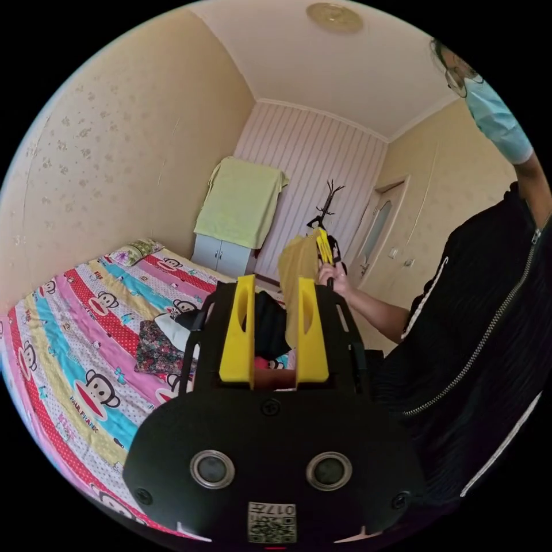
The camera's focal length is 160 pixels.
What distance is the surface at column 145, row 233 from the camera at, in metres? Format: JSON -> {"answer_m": 1.649}
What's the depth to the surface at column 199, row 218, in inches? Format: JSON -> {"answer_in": 99.7}
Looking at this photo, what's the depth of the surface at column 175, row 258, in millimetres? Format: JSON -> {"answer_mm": 1560}
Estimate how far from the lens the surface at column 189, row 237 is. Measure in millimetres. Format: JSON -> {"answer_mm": 2554}
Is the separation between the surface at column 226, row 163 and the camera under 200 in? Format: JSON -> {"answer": true}
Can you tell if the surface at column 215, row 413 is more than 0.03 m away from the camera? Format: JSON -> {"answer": true}
